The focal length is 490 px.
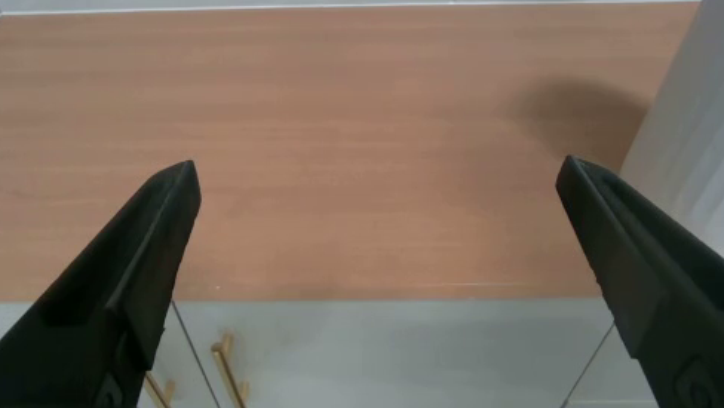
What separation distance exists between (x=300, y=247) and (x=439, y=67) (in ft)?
1.161

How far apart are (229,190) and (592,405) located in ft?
1.588

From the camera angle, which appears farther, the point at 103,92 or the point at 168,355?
the point at 103,92

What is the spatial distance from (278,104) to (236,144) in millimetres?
86

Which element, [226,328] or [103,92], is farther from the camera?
[103,92]

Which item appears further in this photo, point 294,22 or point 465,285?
point 294,22

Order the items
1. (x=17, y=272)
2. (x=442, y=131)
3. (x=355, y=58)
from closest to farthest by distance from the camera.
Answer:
(x=17, y=272)
(x=442, y=131)
(x=355, y=58)

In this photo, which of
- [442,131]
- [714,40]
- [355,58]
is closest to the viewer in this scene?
[714,40]

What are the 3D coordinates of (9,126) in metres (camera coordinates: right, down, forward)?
(-0.411, -0.090, 0.543)

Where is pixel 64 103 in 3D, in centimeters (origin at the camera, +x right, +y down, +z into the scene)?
(-36.8, -12.5, 58.0)

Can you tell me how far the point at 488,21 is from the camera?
75.4 centimetres

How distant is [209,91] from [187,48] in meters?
0.140

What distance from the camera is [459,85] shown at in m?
0.609

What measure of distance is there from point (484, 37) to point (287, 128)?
35.5cm

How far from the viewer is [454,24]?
74.4 cm

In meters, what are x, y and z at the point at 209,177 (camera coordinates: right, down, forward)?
(-0.152, -0.027, 0.475)

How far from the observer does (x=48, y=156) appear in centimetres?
50.1

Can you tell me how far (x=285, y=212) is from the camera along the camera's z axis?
439 mm

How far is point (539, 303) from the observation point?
0.382m

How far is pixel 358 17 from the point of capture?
76.8cm

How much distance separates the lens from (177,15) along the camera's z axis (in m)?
0.775

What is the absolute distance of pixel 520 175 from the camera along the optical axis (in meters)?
0.479

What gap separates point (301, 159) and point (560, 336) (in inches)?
11.61
